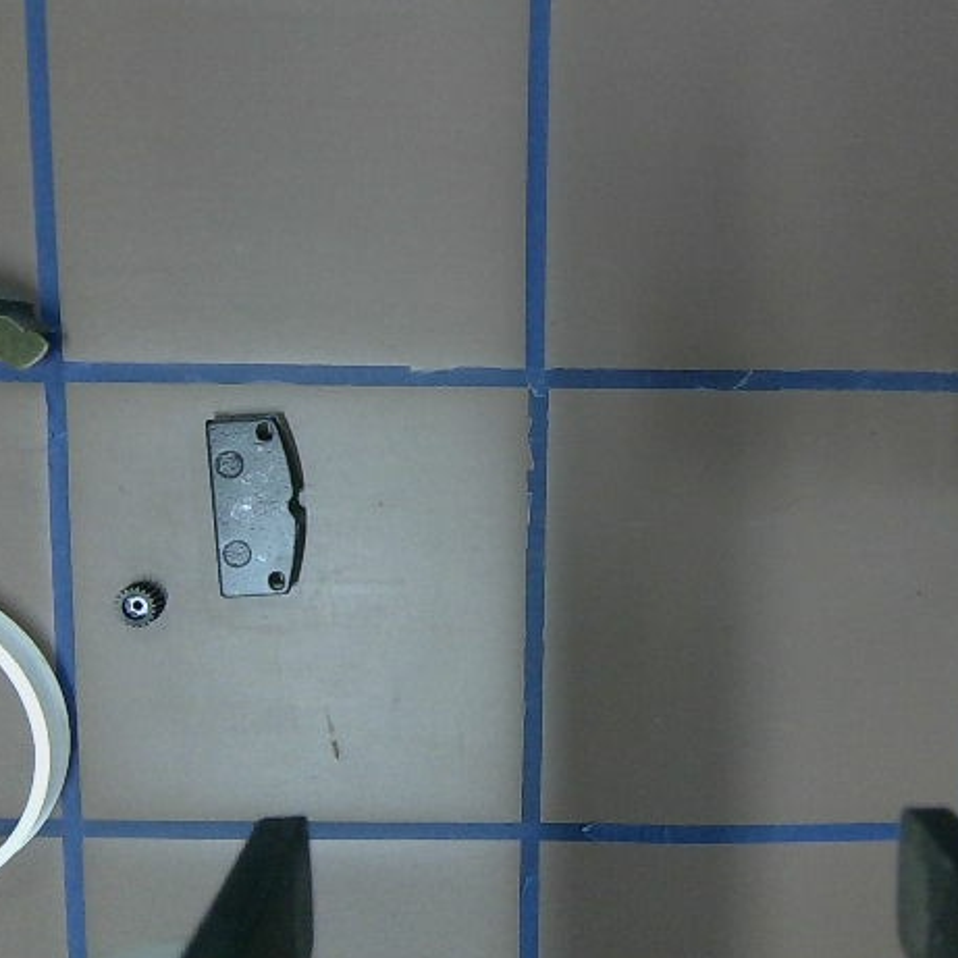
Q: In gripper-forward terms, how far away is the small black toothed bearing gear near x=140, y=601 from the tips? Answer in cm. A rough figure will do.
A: 32
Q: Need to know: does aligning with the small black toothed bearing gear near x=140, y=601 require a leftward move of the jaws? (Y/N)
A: Y.
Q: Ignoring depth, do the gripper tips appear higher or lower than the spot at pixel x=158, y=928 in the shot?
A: Higher.
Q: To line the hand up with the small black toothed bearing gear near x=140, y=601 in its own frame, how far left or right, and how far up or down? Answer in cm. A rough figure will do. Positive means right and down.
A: -21, 4
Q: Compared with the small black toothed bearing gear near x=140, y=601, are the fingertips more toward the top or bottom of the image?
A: Bottom.
